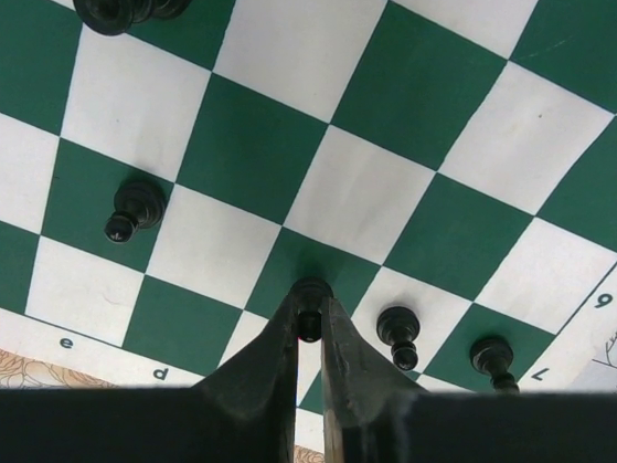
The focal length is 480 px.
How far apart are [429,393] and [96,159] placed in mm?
143

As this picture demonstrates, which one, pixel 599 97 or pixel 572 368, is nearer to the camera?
pixel 599 97

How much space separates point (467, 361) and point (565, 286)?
0.150 ft

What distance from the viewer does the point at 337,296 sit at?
171mm

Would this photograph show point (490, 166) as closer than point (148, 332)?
Yes

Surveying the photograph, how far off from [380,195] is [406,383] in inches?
3.24

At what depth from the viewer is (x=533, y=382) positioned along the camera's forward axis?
0.613 ft

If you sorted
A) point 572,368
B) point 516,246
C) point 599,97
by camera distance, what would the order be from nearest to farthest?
point 599,97
point 516,246
point 572,368

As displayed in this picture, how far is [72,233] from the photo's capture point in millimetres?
162

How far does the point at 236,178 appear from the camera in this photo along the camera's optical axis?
152 mm

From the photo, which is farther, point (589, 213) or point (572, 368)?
point (572, 368)

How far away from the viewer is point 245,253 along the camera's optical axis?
0.16 metres

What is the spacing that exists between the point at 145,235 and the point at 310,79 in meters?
0.08

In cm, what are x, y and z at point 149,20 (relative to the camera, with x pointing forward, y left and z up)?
(13.3, 4.4, 5.8)

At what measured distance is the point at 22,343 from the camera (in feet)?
0.60

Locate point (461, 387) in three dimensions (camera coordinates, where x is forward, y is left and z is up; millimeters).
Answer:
(189, -62, -63)

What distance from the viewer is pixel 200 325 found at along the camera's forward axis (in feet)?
0.58

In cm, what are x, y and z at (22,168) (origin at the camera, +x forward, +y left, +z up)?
(15.3, 9.1, 2.0)

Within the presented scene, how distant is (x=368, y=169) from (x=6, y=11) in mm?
111

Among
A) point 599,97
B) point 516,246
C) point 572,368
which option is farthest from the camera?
point 572,368

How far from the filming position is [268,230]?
0.525ft

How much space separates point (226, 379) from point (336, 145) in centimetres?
8.7

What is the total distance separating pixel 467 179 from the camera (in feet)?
0.49
